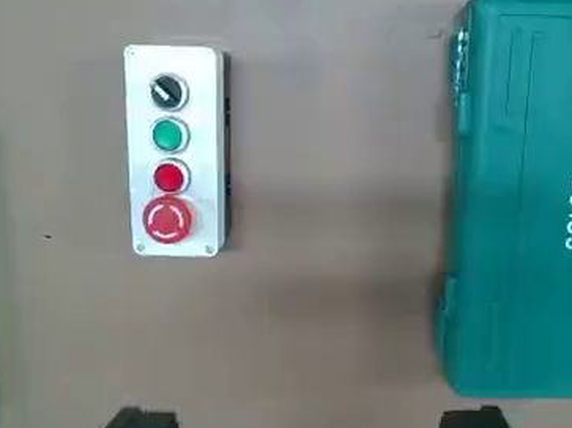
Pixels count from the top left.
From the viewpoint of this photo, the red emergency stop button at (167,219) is 50.0 centimetres away.
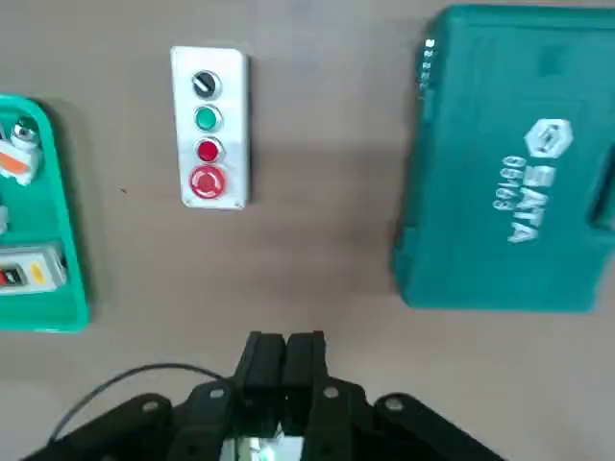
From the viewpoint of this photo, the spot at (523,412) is 64.1 centimetres away.
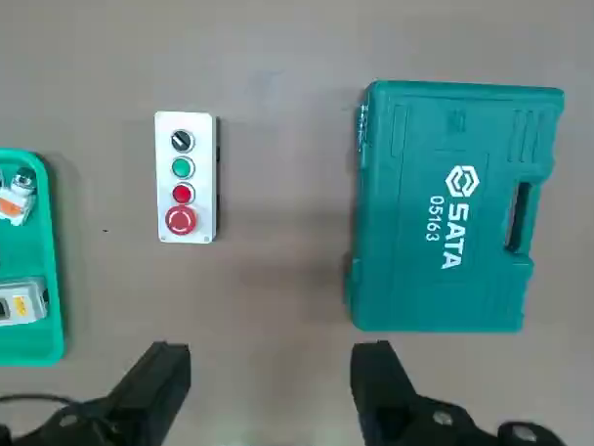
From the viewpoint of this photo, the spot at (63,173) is 54.9 centimetres away.
